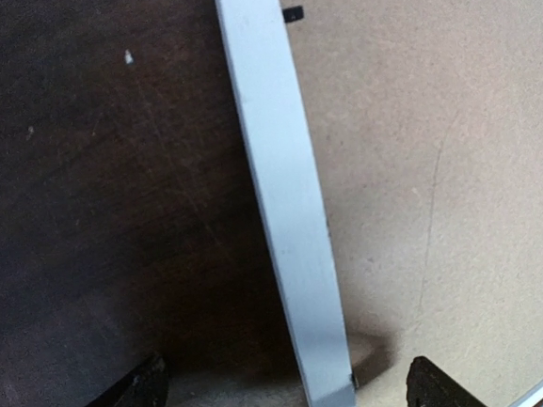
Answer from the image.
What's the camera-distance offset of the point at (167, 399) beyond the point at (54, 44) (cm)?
2.1 cm

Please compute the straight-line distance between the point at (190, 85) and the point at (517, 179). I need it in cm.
12.3 cm

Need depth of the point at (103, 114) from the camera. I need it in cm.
8.2 cm

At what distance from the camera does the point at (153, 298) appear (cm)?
9.1 cm

